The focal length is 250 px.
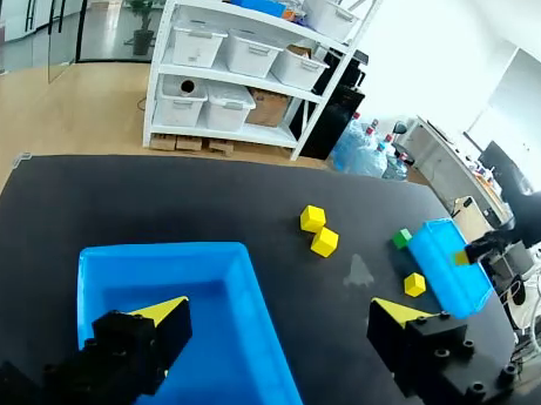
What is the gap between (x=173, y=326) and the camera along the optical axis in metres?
0.087

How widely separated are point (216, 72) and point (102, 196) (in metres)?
1.182

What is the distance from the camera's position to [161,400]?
0.167 m

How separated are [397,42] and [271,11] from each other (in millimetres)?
1541

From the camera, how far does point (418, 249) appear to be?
455mm

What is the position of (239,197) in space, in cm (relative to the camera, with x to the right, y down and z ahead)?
(-5.0, -0.8, 40.1)

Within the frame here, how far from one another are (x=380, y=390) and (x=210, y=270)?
0.933ft

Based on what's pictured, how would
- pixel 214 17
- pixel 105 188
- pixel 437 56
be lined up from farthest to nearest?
1. pixel 437 56
2. pixel 214 17
3. pixel 105 188

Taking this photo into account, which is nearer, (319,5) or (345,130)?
(319,5)

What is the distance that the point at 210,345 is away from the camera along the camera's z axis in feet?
0.751

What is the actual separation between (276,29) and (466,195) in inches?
108.79

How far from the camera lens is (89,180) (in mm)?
306

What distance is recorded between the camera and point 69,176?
293 millimetres

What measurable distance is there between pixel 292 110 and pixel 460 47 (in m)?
2.358

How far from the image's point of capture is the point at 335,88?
63.25 inches

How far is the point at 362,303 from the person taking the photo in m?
0.341

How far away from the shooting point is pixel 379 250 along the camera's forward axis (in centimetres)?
44.3

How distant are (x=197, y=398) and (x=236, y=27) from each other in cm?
191.4

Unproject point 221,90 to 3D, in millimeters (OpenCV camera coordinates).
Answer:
(-322, -724, 1469)

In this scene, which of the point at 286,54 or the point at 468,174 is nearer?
the point at 286,54

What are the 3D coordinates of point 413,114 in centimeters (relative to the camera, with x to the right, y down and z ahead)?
(170.4, -107.7, 247.8)

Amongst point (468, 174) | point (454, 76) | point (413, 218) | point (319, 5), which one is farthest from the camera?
point (454, 76)

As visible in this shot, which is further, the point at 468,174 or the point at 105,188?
the point at 468,174
